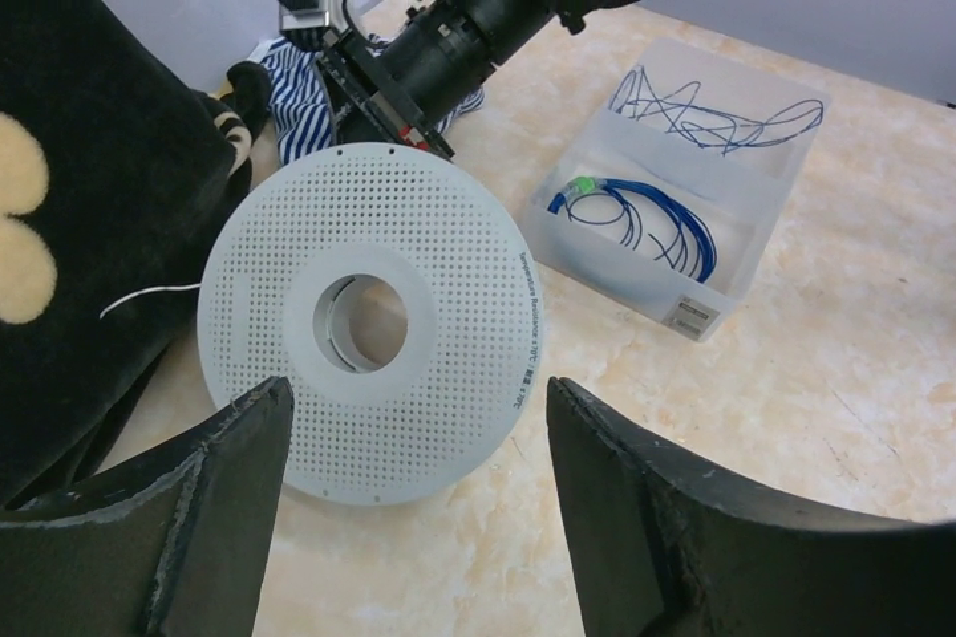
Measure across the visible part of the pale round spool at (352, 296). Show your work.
Physical size ≈ 19.4 cm
Opposite edges: (257, 188), (490, 453)
Size in pixels = √((490 - 257)² + (453 - 188)²) = 353 px
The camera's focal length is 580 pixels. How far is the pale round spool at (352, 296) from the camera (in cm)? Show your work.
Distance = focal length · physical size / size in pixels = 580 · 19.4 / 353 = 31.9 cm
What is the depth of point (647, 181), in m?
0.535
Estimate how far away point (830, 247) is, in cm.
49.7
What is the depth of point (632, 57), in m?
0.653
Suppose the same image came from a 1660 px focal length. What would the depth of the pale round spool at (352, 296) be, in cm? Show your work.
Distance = focal length · physical size / size in pixels = 1660 · 19.4 / 353 = 91.2 cm
